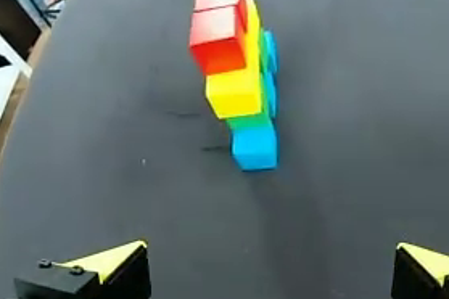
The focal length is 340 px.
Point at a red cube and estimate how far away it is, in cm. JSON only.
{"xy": [216, 32], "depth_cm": 19.5}
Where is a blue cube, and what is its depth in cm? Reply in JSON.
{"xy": [256, 148], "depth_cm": 25.5}
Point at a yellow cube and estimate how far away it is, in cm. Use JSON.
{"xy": [234, 94], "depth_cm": 21.1}
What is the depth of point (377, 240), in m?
0.235
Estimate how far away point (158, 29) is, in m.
0.384
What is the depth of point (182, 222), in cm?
26.4
